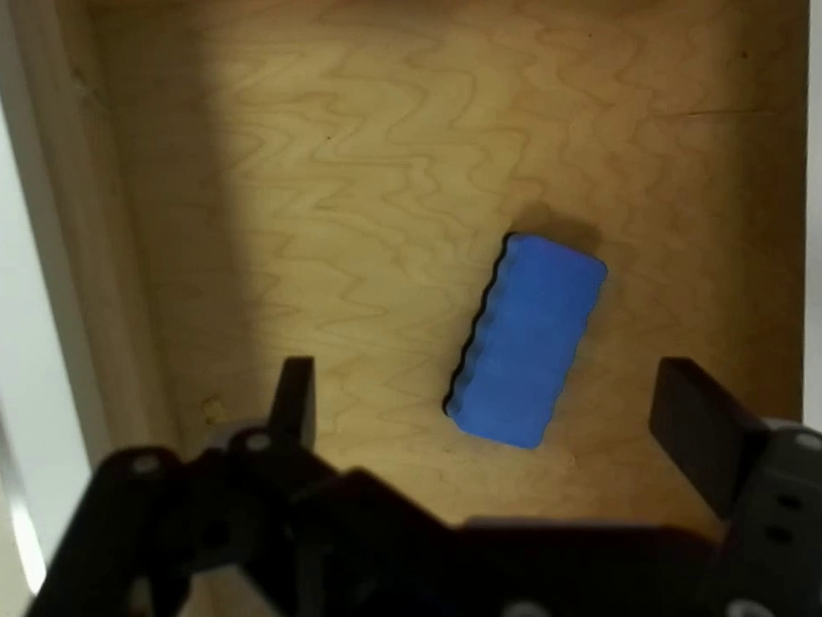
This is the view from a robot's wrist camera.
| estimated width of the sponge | 2.2 in. |
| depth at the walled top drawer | 12.2 in. |
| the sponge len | 4.2 in. |
